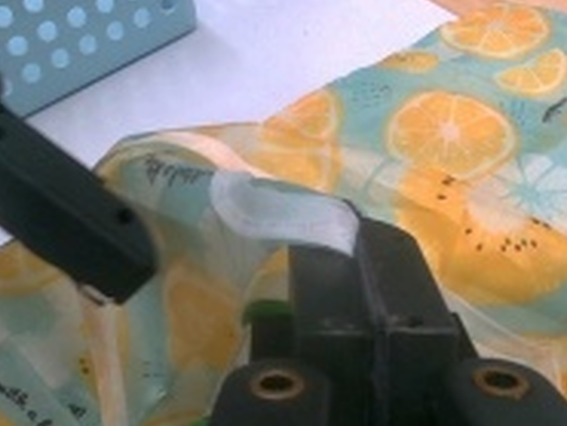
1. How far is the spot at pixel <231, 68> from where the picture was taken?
33.0 centimeters, roughly.
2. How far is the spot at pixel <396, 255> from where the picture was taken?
9.8 centimeters, roughly.
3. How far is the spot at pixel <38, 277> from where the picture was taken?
20.2 centimeters, roughly.
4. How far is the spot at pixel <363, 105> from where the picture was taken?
29.1 centimeters, roughly.
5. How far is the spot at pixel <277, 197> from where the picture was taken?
12.6 centimeters, roughly.
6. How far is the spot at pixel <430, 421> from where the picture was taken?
7.7 centimeters, roughly.
